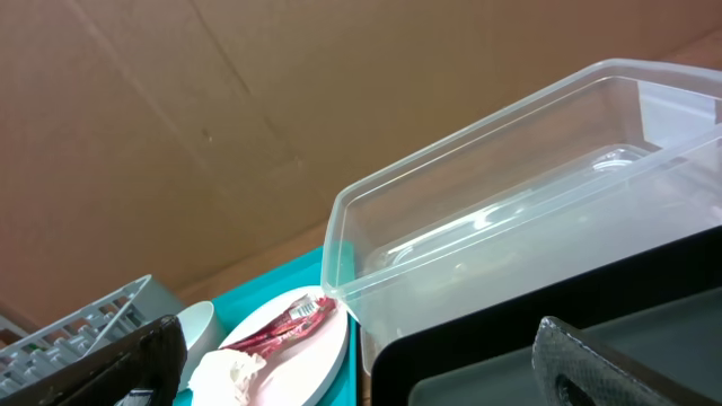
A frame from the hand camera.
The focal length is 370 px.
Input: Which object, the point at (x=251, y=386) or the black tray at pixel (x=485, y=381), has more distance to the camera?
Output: point at (x=251, y=386)
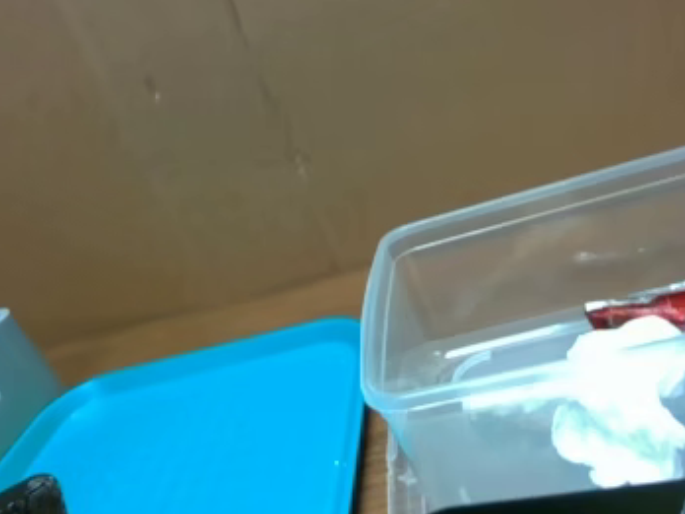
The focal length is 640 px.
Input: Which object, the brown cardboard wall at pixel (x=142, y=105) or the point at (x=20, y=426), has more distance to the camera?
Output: brown cardboard wall at pixel (x=142, y=105)
